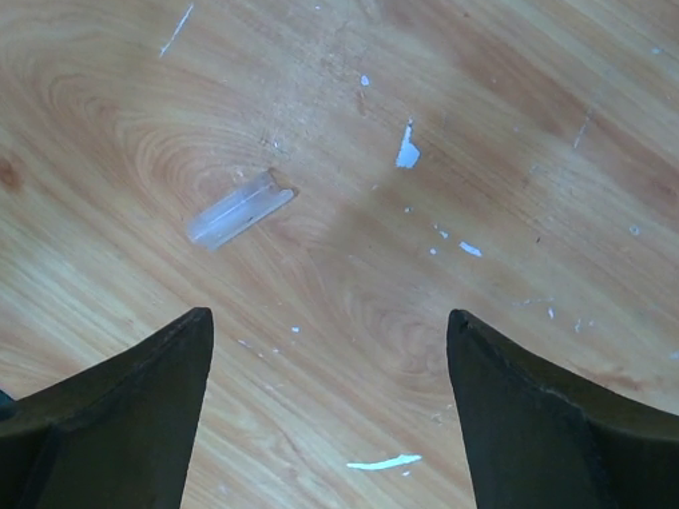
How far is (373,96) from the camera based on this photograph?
17.8cm

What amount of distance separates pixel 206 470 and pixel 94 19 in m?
0.207

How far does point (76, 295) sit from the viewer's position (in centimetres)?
23.7

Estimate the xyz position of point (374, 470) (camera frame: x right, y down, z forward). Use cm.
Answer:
(1.6, 9.7, 23.4)

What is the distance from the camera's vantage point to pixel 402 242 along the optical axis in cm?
19.4

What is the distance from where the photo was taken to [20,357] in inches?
10.17

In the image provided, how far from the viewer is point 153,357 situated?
0.340 ft

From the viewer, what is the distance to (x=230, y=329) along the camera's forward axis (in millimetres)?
224

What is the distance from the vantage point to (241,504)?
0.259 m

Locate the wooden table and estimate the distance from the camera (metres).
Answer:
(551, 95), 0.166 metres

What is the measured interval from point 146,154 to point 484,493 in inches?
6.64

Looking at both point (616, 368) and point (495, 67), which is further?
point (616, 368)

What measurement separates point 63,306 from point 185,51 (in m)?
0.134

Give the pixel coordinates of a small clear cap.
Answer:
[239, 211]

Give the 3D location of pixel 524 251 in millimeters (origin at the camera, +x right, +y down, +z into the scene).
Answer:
(66, -1, 185)

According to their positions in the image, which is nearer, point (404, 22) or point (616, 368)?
point (404, 22)

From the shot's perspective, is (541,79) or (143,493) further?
(541,79)

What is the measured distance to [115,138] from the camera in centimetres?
20.5

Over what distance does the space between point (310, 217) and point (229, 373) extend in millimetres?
85
